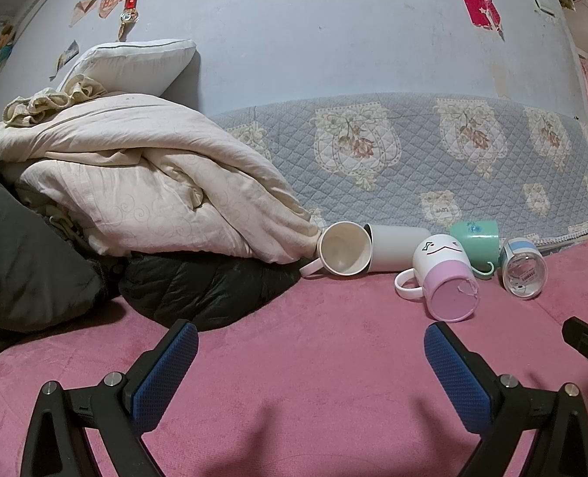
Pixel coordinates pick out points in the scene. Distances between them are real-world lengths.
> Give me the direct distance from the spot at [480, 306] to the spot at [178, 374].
344 mm
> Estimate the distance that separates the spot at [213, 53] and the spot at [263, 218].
597 mm
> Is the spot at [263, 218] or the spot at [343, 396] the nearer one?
the spot at [343, 396]
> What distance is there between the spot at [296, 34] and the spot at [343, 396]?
781 mm
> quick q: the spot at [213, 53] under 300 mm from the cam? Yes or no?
no
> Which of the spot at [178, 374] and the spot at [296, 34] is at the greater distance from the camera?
the spot at [296, 34]
